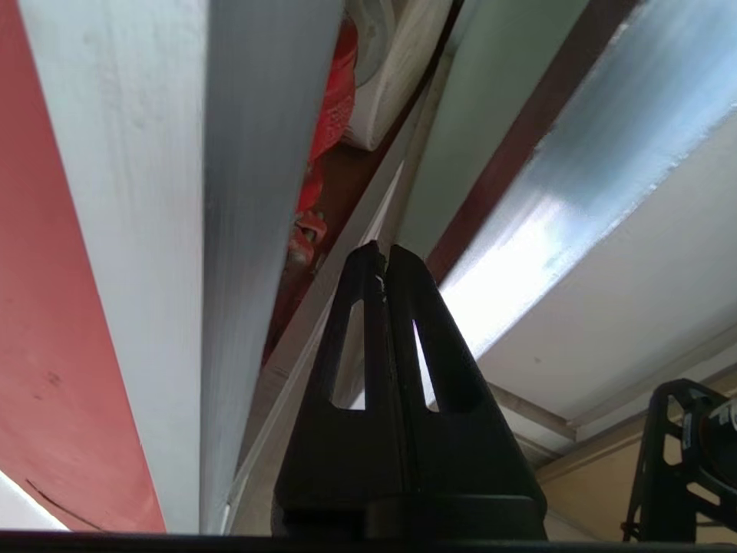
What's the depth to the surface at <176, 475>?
176 millimetres

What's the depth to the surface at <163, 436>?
151 millimetres

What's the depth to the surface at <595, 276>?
1044 millimetres

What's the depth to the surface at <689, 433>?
531 millimetres

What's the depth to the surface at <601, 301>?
1079 millimetres

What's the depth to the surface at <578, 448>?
1396 millimetres

